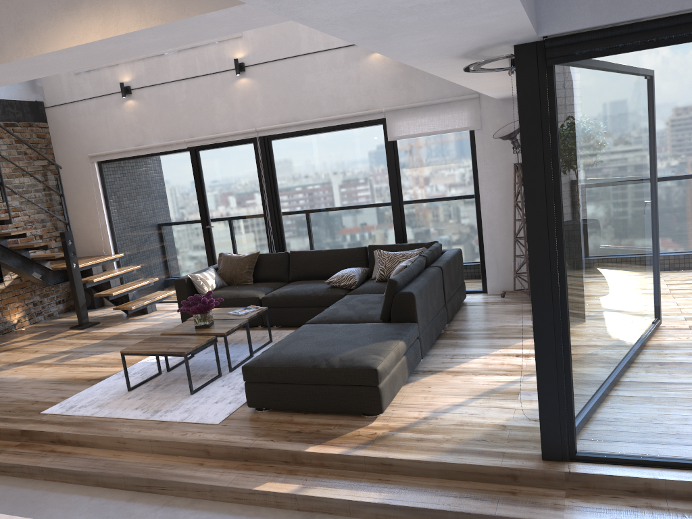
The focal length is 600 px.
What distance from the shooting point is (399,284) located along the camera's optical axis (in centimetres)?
471

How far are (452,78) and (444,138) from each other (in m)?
2.85

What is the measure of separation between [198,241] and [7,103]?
3044 millimetres

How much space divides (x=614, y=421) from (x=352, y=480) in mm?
1400

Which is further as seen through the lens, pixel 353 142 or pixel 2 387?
pixel 353 142

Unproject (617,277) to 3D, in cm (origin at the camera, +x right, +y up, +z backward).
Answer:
(127, -4, -281)

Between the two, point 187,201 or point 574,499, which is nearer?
point 574,499

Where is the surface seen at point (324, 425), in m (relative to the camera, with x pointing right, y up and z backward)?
(-0.14, -1.00, -3.81)

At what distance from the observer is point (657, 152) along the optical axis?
264cm

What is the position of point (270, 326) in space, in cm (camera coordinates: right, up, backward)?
(-80, -62, -636)

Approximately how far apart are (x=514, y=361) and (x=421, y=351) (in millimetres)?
706

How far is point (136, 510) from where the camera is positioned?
3464mm

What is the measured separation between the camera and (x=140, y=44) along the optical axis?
2.57 metres

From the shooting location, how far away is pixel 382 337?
4.26m

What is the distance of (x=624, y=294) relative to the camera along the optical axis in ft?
9.23

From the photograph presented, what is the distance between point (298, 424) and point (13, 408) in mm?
2563

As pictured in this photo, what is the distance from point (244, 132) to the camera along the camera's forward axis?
286 inches

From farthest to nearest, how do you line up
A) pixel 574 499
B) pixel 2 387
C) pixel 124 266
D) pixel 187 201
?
pixel 124 266
pixel 187 201
pixel 2 387
pixel 574 499

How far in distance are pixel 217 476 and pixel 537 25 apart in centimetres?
293

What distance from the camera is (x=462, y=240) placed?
264 inches

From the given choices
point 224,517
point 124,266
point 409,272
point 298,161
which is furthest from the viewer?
point 124,266

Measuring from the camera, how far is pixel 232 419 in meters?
4.09

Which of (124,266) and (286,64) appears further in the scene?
(124,266)
